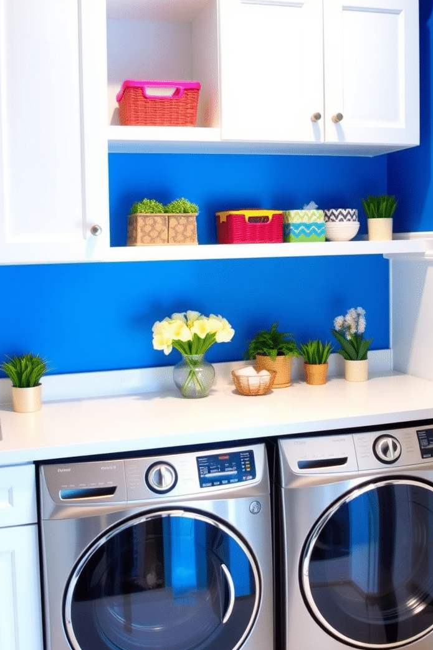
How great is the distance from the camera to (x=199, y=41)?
102 inches

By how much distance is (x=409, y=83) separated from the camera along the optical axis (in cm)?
258

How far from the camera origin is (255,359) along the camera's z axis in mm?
2806

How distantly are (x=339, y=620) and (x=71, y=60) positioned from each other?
1780mm

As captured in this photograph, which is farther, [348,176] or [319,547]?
[348,176]

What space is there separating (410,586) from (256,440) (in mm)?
626

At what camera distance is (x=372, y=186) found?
295 cm

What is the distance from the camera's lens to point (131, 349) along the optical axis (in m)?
2.72

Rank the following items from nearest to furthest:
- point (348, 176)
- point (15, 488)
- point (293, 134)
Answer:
point (15, 488)
point (293, 134)
point (348, 176)

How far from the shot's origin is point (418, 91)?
2638 millimetres

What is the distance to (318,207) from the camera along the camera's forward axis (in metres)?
2.87

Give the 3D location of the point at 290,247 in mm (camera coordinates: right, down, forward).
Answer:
(243, -253, 2556)

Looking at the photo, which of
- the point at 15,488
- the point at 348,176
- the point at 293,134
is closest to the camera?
the point at 15,488

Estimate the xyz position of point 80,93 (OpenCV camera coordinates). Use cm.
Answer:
(-39, -67, 225)

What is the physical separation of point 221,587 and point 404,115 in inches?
63.1

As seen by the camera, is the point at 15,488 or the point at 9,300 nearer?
the point at 15,488

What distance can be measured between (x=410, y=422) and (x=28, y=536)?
45.2 inches

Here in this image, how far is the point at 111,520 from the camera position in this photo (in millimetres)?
2038

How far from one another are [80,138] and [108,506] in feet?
3.44

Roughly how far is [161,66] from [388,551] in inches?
67.8

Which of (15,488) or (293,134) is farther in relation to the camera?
(293,134)

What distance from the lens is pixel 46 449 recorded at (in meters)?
2.04

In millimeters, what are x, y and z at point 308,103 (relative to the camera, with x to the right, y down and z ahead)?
(290, -703, 2467)
